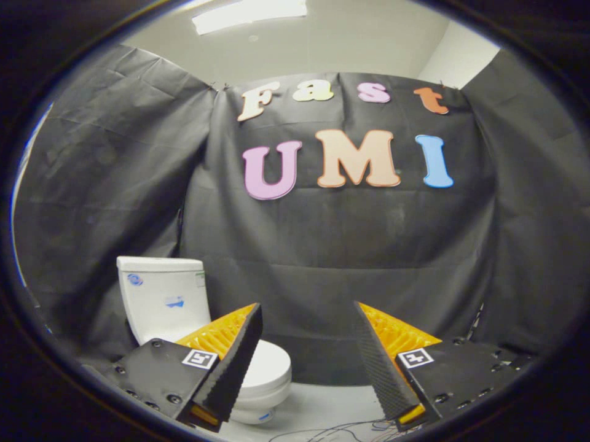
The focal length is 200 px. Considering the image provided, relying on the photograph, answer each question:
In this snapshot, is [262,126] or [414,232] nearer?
[414,232]

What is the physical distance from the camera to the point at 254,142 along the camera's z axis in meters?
0.92

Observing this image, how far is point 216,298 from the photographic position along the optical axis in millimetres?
842

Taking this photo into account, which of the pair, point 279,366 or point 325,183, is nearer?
point 279,366

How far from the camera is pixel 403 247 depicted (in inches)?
27.35

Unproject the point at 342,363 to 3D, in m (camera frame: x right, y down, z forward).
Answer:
(0.190, 0.722, 0.653)

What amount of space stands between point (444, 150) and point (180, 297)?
133.4 centimetres

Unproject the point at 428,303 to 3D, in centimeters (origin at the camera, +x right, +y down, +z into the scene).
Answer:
(53.8, 38.6, 62.5)

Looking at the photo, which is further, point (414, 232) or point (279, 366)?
point (414, 232)

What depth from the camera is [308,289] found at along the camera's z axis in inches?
29.70

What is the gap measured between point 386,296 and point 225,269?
2.313ft

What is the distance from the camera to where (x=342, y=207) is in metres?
0.77

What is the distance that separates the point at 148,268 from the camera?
1.718 ft

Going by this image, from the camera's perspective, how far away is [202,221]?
0.91 meters

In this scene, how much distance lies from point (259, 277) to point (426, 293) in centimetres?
70.6

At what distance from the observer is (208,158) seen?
38.43 inches

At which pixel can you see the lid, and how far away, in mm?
(268,366), 383 mm

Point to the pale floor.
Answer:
[326, 408]

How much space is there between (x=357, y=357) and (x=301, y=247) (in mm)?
621
